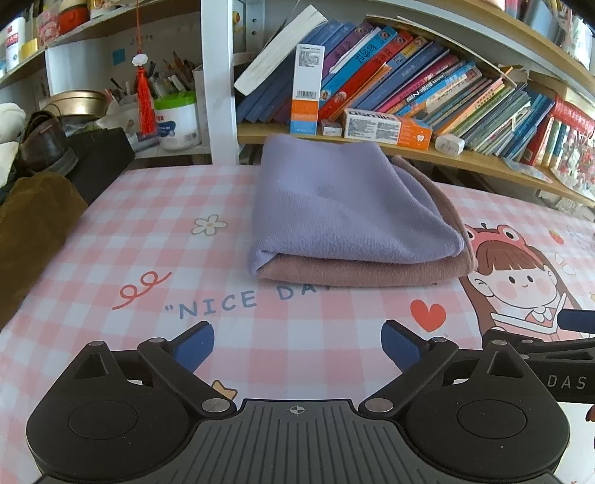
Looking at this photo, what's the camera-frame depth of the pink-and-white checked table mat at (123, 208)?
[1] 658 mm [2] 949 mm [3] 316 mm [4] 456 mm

3

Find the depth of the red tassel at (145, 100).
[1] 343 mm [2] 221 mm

1

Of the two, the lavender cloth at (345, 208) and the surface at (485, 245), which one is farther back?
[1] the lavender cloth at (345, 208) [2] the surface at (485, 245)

2

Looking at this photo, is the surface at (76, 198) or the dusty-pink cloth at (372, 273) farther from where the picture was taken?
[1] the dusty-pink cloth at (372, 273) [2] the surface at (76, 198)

2

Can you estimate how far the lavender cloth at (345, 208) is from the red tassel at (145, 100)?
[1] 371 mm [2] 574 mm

1

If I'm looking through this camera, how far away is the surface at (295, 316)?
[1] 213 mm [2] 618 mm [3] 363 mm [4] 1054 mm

1

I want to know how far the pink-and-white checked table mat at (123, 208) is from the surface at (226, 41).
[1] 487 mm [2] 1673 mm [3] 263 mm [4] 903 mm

3

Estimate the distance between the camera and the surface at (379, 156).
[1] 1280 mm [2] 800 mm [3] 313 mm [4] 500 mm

3

